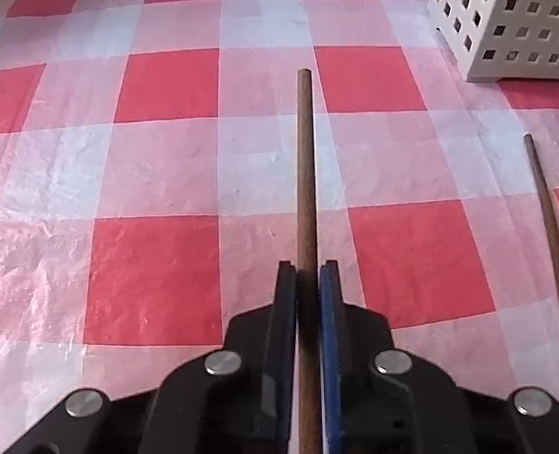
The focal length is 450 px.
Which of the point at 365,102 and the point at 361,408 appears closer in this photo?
the point at 361,408

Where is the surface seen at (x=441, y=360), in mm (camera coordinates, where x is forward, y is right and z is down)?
(165, 63, 54)

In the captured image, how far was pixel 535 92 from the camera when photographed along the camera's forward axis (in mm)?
245

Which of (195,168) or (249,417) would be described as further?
(195,168)

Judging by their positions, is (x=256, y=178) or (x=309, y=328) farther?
(x=256, y=178)

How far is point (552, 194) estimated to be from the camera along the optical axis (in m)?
0.21

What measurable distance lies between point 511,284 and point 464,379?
50 millimetres

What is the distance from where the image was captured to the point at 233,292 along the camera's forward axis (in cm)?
17.9

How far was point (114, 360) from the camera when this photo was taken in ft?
0.53

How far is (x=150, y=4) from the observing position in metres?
0.28

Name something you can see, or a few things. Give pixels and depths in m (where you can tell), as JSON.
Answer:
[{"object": "red-checked tablecloth", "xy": [135, 253], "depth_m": 0.186}, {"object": "brown wooden chopstick", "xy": [304, 160]}]

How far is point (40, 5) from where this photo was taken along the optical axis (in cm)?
28.0

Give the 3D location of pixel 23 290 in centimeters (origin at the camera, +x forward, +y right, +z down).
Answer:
(17.4, -11.2, 3.1)

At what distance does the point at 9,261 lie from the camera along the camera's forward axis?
0.590ft

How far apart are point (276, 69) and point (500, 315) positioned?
0.18 meters

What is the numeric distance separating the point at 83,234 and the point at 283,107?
119 millimetres

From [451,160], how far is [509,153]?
0.122ft

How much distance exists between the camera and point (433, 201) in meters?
0.20
